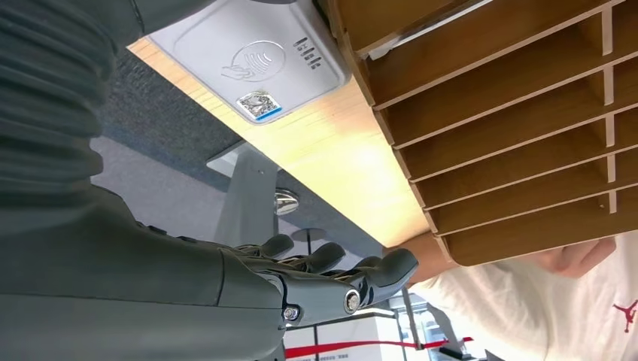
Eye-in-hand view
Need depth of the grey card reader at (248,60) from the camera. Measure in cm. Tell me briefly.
Approximately 18.6 cm.
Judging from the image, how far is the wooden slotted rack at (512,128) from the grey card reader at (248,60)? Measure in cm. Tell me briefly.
roughly 14.9 cm
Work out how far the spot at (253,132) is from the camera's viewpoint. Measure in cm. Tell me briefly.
28.8 cm.
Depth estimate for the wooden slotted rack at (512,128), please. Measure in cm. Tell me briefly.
That's 16.7 cm.
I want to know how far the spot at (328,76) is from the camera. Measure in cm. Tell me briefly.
Its depth is about 20.2 cm.
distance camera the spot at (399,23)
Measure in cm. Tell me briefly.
Maybe 13.7 cm.
